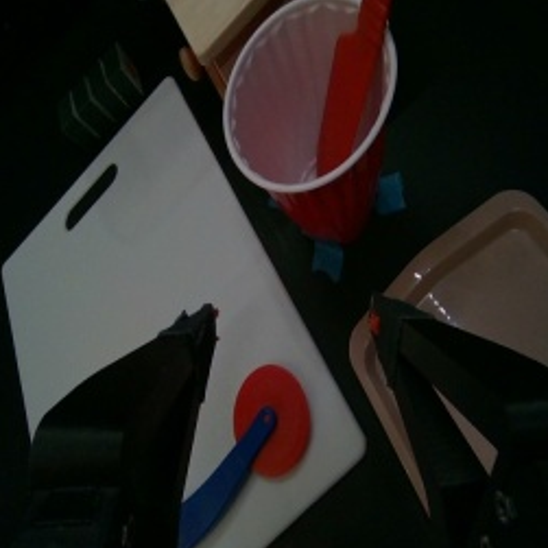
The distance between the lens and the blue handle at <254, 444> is 0.228 meters.
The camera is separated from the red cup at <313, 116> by 0.231 meters.
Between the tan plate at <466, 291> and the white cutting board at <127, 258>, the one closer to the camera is the tan plate.
